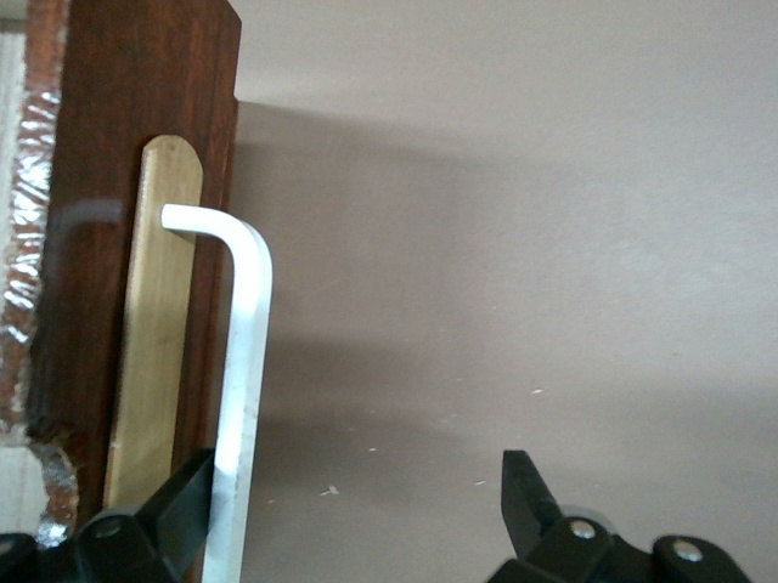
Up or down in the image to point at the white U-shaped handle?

Up

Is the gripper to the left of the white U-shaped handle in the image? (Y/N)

N

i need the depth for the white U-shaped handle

About 0.135 m

